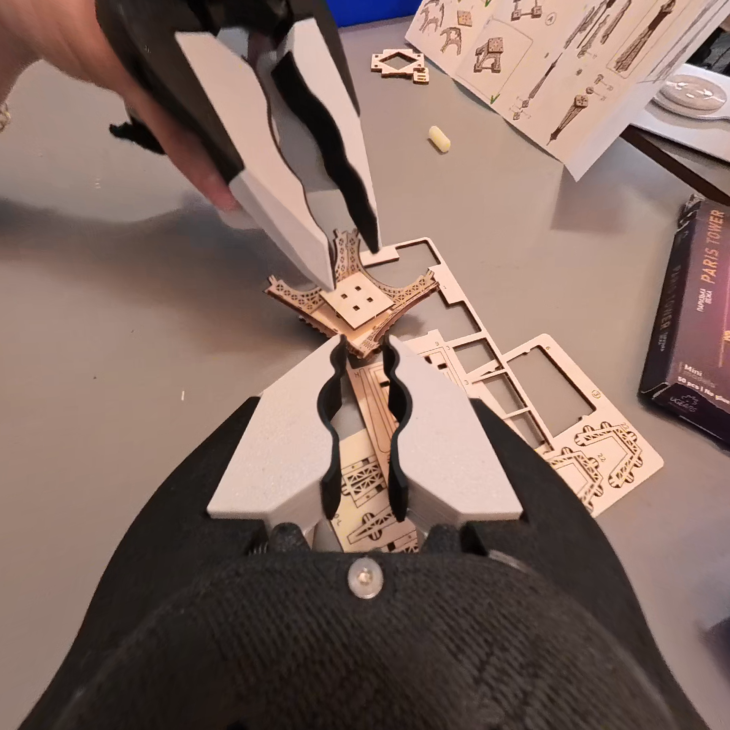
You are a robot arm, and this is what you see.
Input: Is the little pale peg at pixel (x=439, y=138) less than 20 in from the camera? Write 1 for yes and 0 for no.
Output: 1
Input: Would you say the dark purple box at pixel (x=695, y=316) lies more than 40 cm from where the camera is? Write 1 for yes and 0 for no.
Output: 0
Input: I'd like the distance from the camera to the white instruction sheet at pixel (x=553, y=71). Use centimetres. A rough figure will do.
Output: 26 cm.
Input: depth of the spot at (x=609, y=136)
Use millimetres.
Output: 207 mm or so.
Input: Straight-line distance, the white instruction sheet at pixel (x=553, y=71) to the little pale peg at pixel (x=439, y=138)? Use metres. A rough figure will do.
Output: That's roughly 0.11 m.
